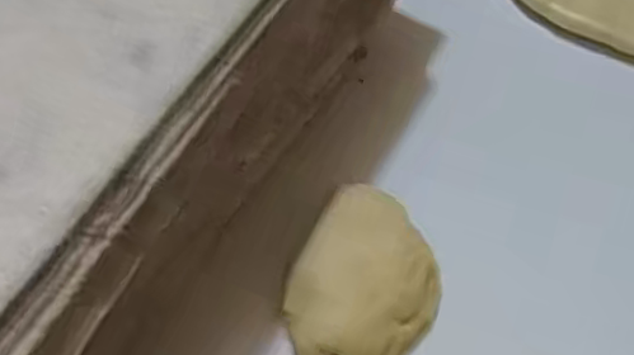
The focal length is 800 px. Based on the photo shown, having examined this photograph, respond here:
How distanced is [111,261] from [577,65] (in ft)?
1.92

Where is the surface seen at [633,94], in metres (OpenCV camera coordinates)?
(0.311, -0.083, 0.805)

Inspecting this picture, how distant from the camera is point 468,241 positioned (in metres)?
0.81

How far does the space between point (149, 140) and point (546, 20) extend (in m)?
0.48

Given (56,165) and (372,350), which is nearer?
(56,165)

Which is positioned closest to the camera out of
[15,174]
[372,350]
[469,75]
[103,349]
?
[15,174]

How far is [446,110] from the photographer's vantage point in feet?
2.66

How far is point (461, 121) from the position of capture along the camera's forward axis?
81.3 centimetres

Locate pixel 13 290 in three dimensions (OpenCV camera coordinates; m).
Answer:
(-0.128, 0.048, 0.334)

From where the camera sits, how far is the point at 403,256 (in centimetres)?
56.7

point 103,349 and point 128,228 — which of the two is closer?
point 128,228

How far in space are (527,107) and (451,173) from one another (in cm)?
10.1

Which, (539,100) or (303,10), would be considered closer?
(303,10)

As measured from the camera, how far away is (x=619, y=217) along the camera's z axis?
801mm

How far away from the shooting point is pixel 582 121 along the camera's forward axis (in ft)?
2.67

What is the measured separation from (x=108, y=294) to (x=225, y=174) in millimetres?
137

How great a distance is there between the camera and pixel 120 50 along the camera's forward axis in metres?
0.39

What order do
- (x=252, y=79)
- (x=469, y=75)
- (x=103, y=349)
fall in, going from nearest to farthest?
(x=252, y=79) → (x=103, y=349) → (x=469, y=75)

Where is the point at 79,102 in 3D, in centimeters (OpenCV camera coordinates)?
(-11.4, -3.6, 37.7)

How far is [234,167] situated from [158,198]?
0.387 ft

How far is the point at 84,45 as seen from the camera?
391 mm

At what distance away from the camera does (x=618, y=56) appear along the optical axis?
0.75m

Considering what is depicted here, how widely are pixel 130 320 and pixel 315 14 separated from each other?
22.3cm
